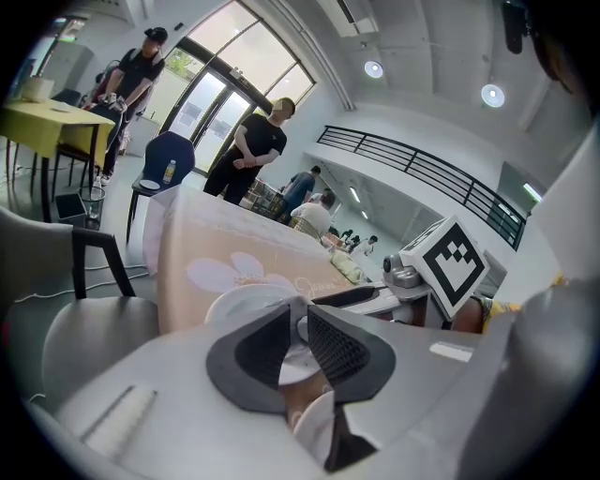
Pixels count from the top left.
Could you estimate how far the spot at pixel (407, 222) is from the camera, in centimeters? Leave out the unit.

396.1

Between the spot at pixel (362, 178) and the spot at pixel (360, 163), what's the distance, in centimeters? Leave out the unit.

53.5

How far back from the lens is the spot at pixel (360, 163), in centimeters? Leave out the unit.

353.9

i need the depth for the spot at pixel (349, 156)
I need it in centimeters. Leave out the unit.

376.4

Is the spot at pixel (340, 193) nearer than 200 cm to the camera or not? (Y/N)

N.

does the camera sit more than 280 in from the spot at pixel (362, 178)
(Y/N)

N.

